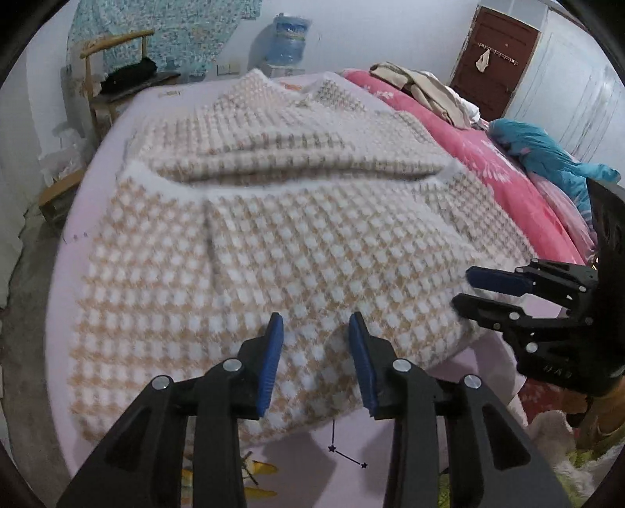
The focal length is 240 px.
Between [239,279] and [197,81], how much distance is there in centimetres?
168.4

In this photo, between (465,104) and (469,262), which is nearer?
(469,262)

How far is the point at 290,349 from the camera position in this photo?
0.374 feet

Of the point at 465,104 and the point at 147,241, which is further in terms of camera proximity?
the point at 465,104

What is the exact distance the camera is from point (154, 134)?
0.560 feet

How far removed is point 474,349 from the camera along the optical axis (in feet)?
0.545

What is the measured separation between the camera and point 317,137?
0.213m

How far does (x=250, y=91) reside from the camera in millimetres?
286

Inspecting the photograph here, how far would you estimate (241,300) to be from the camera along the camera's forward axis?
0.395ft

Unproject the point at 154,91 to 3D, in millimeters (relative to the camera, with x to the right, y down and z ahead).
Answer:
(-356, -386, 346)

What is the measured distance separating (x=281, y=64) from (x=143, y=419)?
1.726 meters

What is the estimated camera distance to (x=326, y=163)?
7.44 inches

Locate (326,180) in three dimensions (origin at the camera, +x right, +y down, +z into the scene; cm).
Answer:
(1.2, -6.9, 19.4)

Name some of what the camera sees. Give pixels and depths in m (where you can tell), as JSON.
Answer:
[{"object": "large beige-and-white houndstooth coat", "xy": [274, 242], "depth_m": 0.144}, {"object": "brown door", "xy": [496, 59]}, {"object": "blue garment", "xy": [547, 156]}, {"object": "water bottle", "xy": [289, 39]}, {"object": "wooden chair", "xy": [117, 41]}, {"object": "pink quilt", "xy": [488, 156]}]

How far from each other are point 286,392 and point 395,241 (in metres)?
0.115

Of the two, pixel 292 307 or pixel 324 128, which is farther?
pixel 324 128

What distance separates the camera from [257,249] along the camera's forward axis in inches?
5.55

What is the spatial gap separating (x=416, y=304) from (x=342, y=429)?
0.284ft
